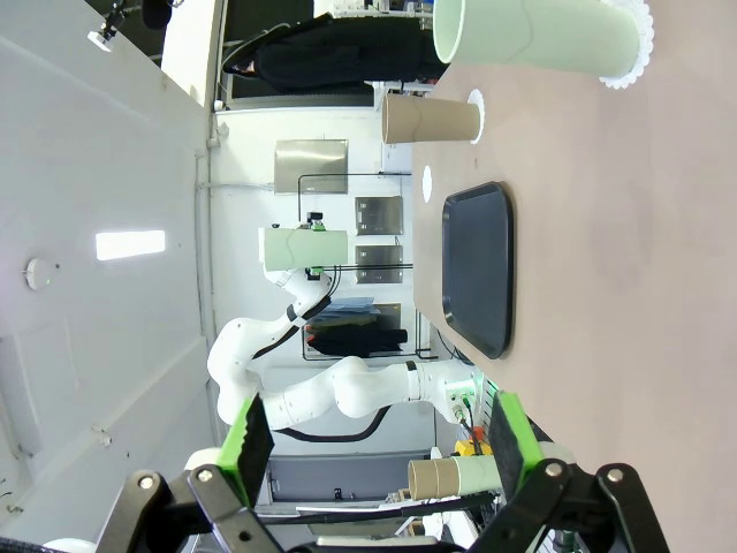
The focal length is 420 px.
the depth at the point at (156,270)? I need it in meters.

2.98 m

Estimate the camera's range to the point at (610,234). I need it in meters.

0.33 m

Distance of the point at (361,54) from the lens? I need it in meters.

2.15 m

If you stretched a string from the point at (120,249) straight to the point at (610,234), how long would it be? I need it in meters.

2.83 m

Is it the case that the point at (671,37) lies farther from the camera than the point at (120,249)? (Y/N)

N

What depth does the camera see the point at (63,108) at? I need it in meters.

1.61 m

